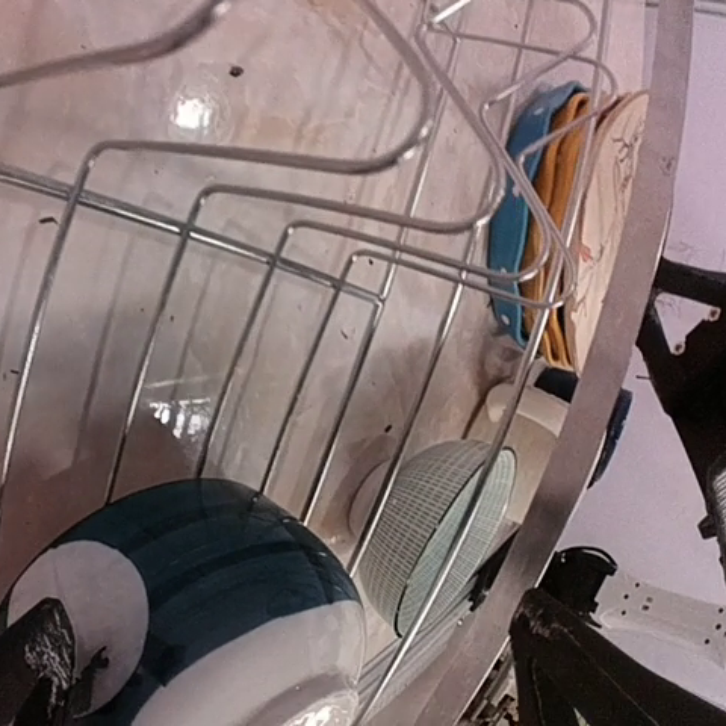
Operator: State the distance between the gripper fingertips and the bowl located at (x=192, y=605).
Robot: 0.8 inches
